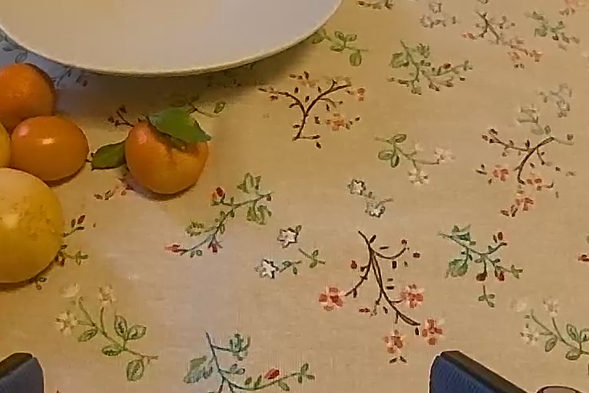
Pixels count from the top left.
> If the camera were level and pointing due north, would the green leaf at [176, 124] be toward the west or east?
West
> Suppose a toy car drives from the green leaf at [176, 124] straight to the photo's right side. Does it have to cross the middle of the photo?
Yes
> The floral cloth at [529, 178] lands on which side, left or right, if the image is flipped top-to-bottom?
Right
